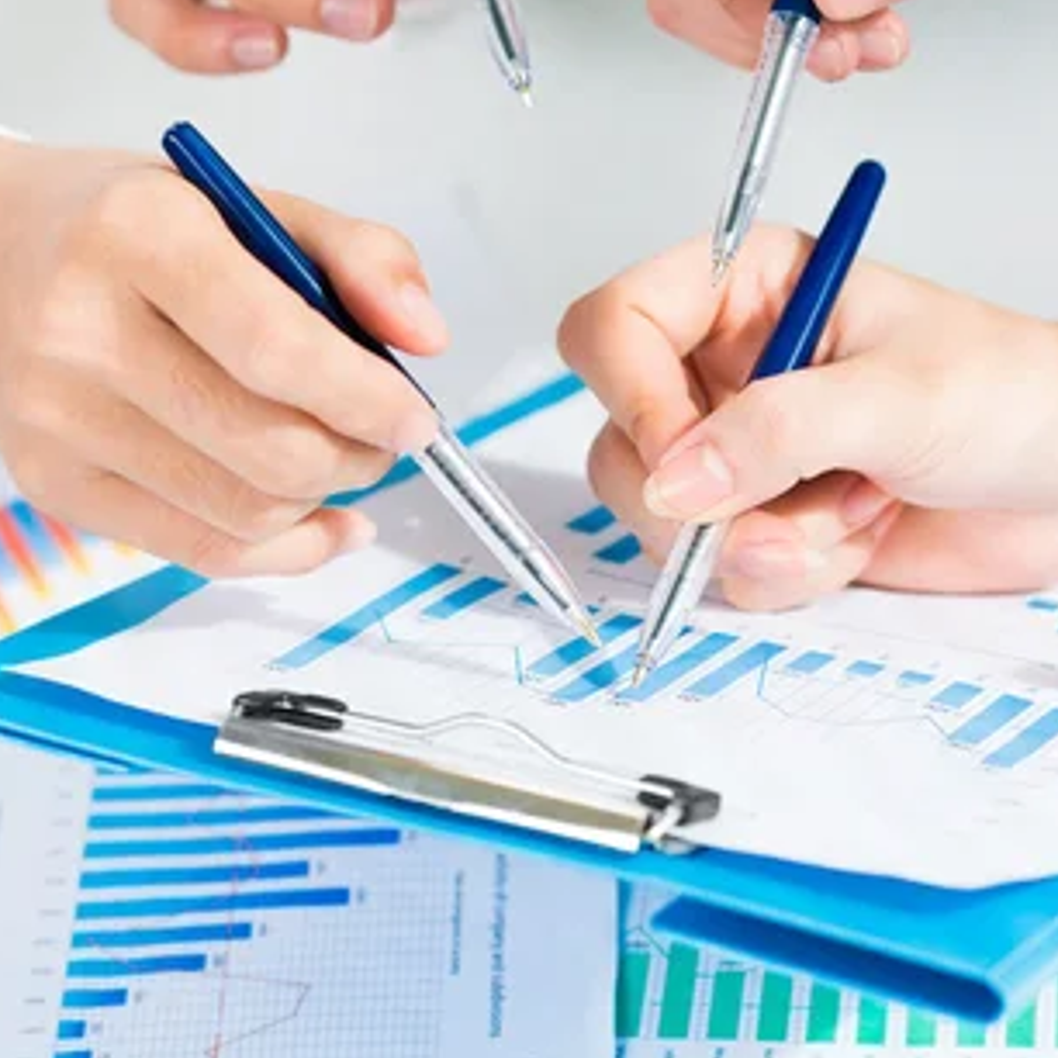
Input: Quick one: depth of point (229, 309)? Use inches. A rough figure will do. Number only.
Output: 32
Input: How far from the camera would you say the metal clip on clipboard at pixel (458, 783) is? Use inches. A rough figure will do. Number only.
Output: 31
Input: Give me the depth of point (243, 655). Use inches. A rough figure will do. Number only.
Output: 33
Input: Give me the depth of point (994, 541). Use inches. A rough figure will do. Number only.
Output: 35
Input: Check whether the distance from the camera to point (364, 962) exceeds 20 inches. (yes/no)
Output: yes
